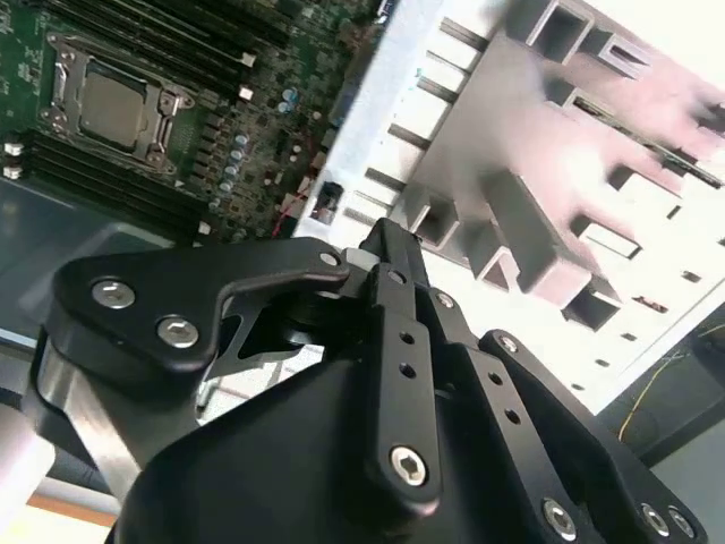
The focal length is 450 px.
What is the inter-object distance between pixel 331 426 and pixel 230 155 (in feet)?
0.999

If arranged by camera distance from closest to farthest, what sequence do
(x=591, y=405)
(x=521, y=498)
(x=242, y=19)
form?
(x=521, y=498) < (x=242, y=19) < (x=591, y=405)

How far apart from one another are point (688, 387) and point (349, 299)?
6.102ft

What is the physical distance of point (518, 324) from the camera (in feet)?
1.444

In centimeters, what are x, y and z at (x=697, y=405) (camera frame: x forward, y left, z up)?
(158.1, -119.9, -48.7)

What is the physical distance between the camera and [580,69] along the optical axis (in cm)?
31.1

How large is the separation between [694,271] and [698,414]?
1603mm

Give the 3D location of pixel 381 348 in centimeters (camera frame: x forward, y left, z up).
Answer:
(8.9, -0.4, -1.6)

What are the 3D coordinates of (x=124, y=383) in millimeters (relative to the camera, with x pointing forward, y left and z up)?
(71, 38, -18)

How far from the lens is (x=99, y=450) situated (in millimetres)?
72

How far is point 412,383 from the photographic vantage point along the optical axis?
84 mm

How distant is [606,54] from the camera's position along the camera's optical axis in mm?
286

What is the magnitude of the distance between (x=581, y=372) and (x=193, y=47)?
1.532 feet

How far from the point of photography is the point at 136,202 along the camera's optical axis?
14.36 inches

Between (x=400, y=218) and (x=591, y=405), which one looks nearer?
(x=400, y=218)

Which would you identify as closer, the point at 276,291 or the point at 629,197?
the point at 276,291

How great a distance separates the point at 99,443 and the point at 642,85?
379 mm

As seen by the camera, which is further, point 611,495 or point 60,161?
point 60,161

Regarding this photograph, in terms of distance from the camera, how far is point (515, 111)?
0.329m

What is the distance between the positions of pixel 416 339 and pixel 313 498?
0.044 metres

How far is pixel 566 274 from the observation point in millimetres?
240

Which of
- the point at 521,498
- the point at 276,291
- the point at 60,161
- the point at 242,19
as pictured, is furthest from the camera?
the point at 60,161

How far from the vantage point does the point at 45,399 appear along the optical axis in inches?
3.21
